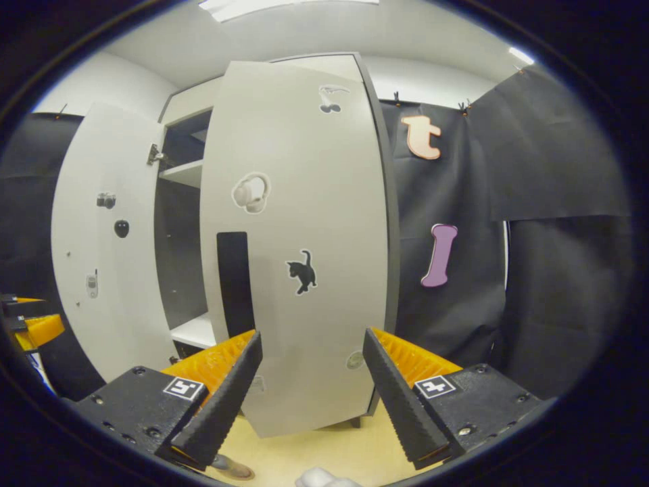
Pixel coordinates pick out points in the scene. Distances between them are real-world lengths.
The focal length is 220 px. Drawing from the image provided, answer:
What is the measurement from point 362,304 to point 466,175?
90.5 centimetres

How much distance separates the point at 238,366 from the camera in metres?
0.092

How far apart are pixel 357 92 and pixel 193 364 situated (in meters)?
0.472

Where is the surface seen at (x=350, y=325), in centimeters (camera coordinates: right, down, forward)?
(4.3, 14.7, 32.1)

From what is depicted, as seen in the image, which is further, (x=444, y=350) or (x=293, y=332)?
(x=444, y=350)

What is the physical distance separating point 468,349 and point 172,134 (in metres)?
1.540

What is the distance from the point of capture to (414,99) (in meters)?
0.816

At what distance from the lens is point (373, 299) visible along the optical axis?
0.321m

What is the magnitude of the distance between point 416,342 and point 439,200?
28.99 inches

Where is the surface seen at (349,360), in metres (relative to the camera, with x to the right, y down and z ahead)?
(0.047, 0.229, 0.323)

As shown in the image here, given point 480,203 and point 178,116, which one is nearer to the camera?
point 178,116

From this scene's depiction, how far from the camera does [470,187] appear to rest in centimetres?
80.2

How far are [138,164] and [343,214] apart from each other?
442 mm

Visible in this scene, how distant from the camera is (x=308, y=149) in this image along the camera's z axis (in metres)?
0.304

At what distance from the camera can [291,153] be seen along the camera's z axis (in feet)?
0.990

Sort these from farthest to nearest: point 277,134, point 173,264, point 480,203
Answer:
point 480,203
point 173,264
point 277,134

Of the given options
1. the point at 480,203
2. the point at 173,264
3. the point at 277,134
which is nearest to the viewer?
the point at 277,134

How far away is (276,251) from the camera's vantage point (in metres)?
0.307

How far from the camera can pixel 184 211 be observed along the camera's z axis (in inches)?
19.54

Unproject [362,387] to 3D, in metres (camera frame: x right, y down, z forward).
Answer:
(0.080, 0.313, 0.328)

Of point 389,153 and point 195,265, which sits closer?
point 389,153

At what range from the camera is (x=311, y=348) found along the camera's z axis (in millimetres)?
318

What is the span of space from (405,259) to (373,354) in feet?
2.590
